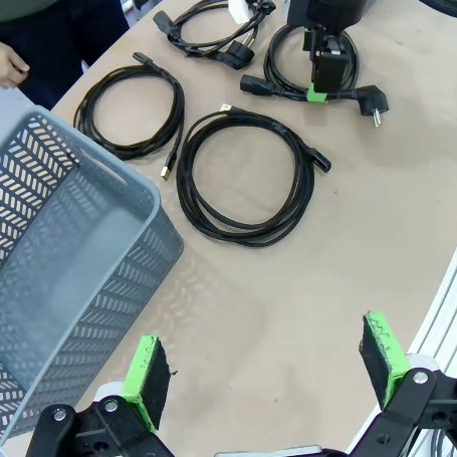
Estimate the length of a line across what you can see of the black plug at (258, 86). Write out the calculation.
True span ≈ 4.8 cm
Endpoints: (240, 82), (276, 91)
Apparent span = √((276 - 240)² + (91 - 82)²) = 37 px
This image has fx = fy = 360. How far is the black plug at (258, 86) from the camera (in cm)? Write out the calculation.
Depth = focal length × true span / apparent span = 360 × 4.8 / 37 = 46.7 cm
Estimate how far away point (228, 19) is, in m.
0.53
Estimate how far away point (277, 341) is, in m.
0.37
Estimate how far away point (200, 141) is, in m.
0.44
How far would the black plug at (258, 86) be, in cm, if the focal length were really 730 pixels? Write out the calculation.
Depth = focal length × true span / apparent span = 730 × 4.8 / 37 = 94.7 cm
